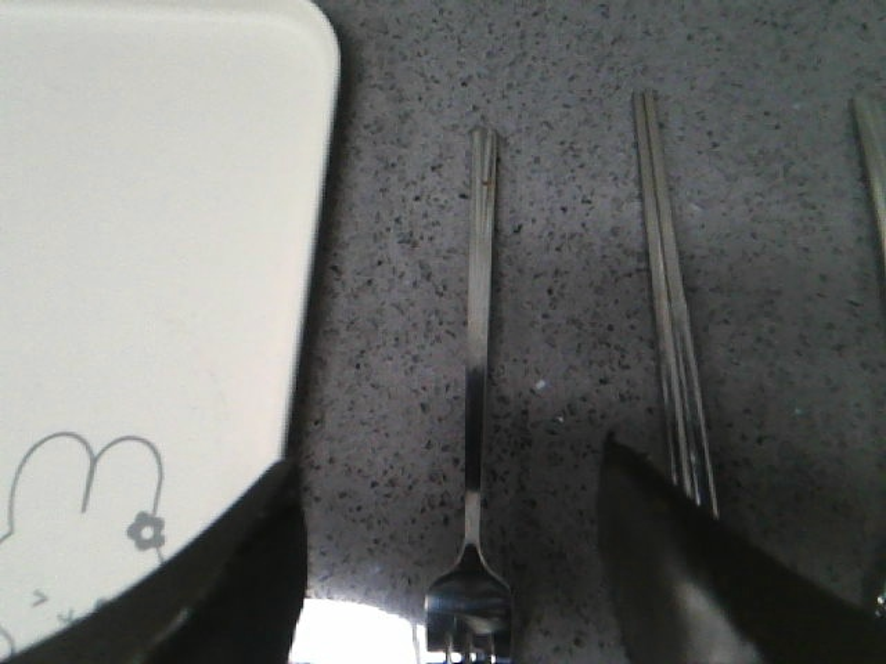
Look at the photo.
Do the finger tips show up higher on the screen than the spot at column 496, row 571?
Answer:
yes
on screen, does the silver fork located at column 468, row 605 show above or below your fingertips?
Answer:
below
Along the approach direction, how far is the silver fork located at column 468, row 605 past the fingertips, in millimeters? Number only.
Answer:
51
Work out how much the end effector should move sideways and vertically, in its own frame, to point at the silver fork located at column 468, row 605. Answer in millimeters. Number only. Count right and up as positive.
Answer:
5, -70
